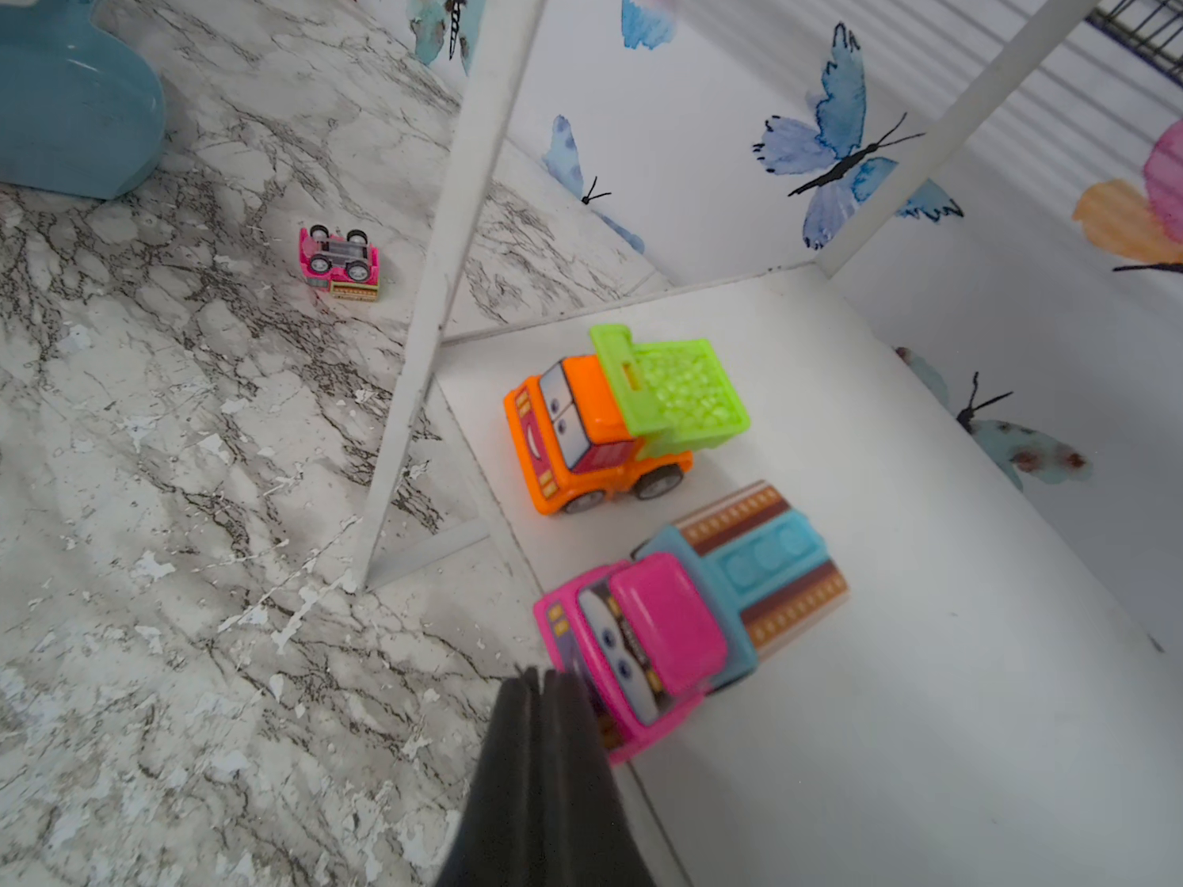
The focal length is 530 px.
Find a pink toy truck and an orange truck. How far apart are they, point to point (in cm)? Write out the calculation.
Pink toy truck: pixel (340, 261), depth ~ 32.5 cm
Orange truck: pixel (614, 416), depth ~ 10.4 cm
Difference across the image ~ 15.6 cm
Depth difference = 32.5 - 10.4 = 22.1 cm
Distance = sqrt(difference across the image**2 + depth difference**2) = sqrt(15.6**2 + 22.1**2) = 27.1 cm
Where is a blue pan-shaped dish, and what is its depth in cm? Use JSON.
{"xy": [49, 93], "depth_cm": 34.2}
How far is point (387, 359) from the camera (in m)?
0.334
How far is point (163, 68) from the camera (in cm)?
40.2
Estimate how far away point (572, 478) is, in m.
0.111
